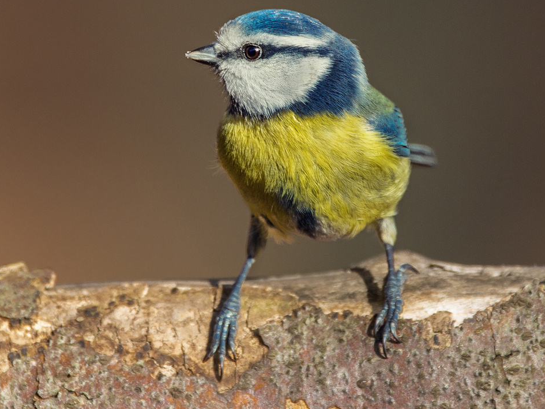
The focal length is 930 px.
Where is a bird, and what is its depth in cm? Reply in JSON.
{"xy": [309, 150], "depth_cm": 18.6}
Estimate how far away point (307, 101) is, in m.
0.19
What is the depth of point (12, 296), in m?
0.17
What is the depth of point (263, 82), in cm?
19.1
